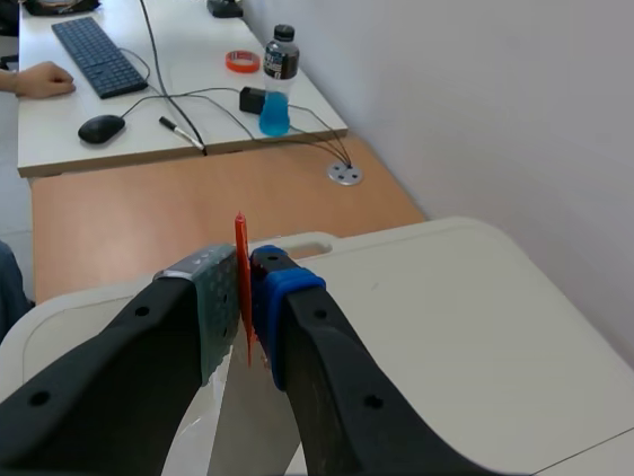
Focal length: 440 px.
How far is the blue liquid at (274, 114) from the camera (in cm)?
93.2
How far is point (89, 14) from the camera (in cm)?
125.7
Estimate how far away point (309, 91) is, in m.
1.11
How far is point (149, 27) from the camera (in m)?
1.22
